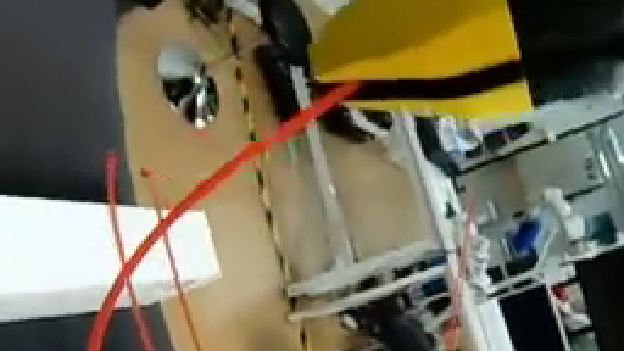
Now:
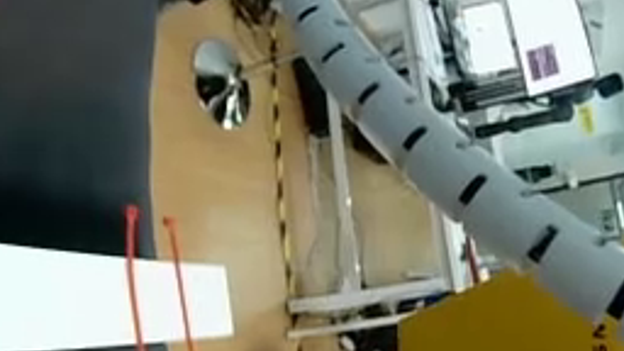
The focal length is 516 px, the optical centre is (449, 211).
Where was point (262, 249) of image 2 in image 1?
[251, 239]
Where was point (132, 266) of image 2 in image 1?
[115, 213]
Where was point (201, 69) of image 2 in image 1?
[165, 74]
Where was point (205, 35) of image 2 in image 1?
[165, 41]
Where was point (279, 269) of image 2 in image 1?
[271, 256]
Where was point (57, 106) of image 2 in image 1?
[33, 93]
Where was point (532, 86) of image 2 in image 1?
hidden
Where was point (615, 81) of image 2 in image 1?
hidden
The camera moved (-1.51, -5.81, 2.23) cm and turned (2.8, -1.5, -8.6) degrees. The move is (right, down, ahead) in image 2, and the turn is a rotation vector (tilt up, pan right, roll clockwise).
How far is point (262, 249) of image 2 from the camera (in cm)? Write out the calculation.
Match in image 1: (251, 239)
Lens distortion: too large to triangulate
Depth by eye ≈ 197.4 cm
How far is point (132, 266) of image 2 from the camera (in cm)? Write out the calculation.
Match in image 1: (115, 213)
Lens distortion: too large to triangulate
Depth by eye ≈ 31.4 cm
